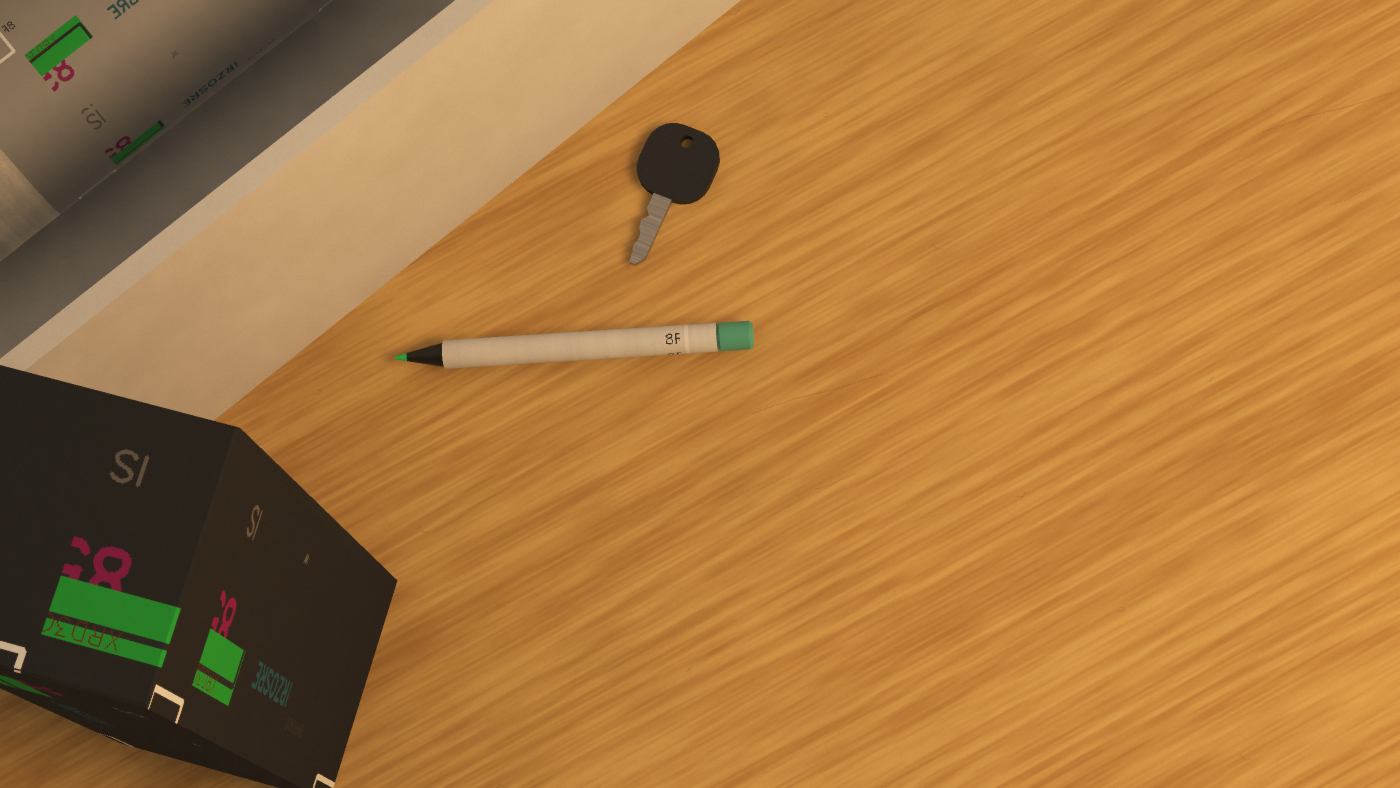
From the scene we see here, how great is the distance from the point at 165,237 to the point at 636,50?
6.87 inches

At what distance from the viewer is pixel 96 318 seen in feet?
2.48

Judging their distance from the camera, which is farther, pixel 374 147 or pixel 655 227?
pixel 655 227

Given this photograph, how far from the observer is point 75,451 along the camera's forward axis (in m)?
0.67

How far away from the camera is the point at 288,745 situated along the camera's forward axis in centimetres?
77.5

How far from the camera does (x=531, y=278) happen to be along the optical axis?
87.1 centimetres

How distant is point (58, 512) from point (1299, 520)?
0.37 m

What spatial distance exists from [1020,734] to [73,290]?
322 millimetres

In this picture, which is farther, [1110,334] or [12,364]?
[1110,334]

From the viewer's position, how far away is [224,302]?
0.80m

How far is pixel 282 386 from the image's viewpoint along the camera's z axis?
2.852 ft

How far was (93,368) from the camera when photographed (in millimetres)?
779

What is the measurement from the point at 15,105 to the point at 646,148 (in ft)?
0.62

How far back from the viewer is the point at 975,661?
82.9 centimetres

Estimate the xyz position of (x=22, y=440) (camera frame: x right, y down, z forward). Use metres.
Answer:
(-0.160, 0.011, 0.667)

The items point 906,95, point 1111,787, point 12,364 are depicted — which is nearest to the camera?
point 12,364

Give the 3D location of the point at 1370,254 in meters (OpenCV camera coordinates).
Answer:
(0.201, -0.042, 0.849)
